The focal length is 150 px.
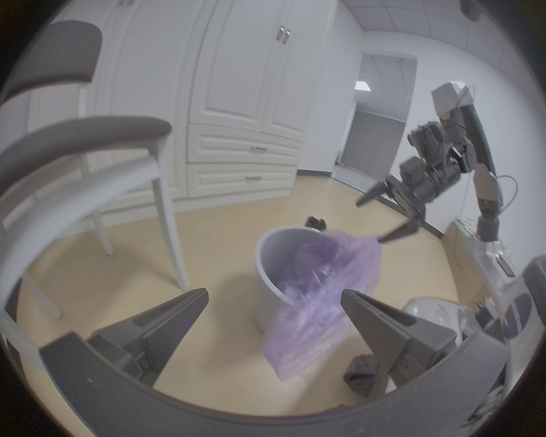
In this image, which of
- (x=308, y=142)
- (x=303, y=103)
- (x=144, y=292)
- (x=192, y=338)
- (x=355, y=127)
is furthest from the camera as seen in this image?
(x=355, y=127)

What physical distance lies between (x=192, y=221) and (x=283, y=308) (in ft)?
2.167

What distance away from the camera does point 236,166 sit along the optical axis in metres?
0.791

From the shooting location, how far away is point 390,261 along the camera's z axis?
2.322 ft

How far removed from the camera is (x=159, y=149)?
192mm

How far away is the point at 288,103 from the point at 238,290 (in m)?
1.013

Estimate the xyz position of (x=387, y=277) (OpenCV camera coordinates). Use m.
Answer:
(0.584, 0.294, 0.598)

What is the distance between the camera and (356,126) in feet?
18.222

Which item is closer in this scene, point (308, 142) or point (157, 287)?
point (157, 287)

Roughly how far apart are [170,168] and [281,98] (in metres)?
0.720

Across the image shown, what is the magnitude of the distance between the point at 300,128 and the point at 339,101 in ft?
5.210

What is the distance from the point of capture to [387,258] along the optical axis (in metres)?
0.729

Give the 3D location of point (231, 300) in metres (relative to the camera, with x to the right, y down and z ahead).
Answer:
(-0.125, 0.246, 0.402)

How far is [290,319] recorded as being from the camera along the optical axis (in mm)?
169

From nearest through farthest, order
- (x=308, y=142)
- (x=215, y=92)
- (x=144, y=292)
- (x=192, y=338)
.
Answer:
(x=192, y=338), (x=144, y=292), (x=215, y=92), (x=308, y=142)

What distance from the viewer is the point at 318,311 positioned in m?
0.176

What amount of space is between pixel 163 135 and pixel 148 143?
1.48 inches

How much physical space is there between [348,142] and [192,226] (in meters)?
7.653

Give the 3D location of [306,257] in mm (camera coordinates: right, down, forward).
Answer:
(78, 87, 322)

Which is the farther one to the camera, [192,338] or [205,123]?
[205,123]

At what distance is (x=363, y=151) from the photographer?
571.7 centimetres

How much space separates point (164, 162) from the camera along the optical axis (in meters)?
0.213

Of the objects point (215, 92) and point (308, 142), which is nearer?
point (215, 92)
